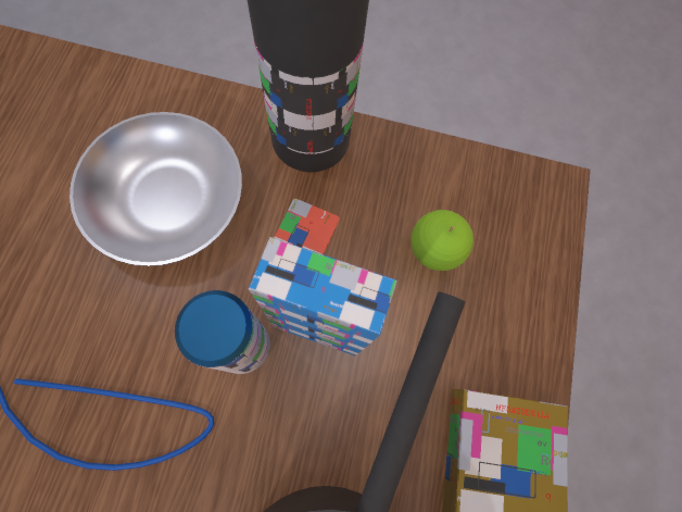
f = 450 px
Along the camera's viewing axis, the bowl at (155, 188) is 47.1 cm out.
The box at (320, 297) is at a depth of 27.3 cm.
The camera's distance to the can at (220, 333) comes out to 30.5 cm.
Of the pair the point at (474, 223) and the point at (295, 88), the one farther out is the point at (474, 223).
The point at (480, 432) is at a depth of 38.7 cm.
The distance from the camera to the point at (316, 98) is 36.7 cm.
